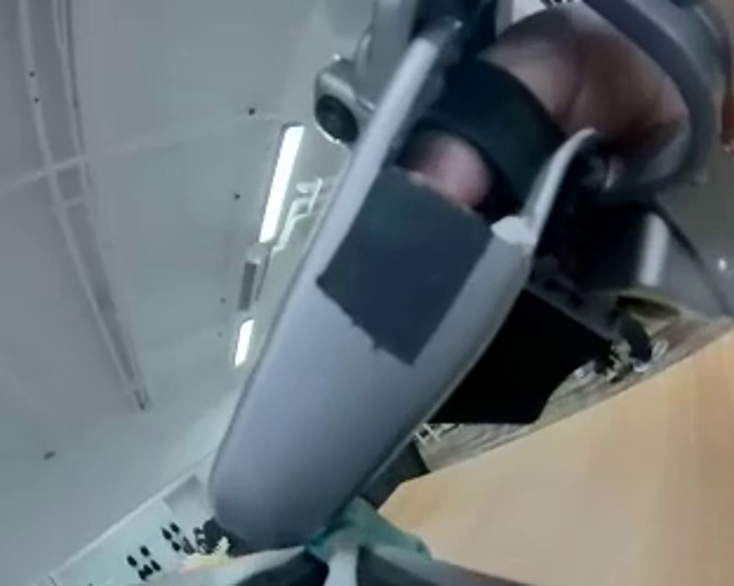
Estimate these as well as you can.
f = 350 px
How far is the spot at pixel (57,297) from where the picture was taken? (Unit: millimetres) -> That's 2533 millimetres.
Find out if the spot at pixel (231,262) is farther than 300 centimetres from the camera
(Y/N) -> Y
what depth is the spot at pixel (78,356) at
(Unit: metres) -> 3.160 metres, roughly.
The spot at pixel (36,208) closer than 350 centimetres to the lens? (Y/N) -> Y
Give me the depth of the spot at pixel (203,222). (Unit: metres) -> I'd estimate 3.361 metres.
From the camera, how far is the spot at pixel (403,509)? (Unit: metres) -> Roughly 0.946 metres from the viewpoint.
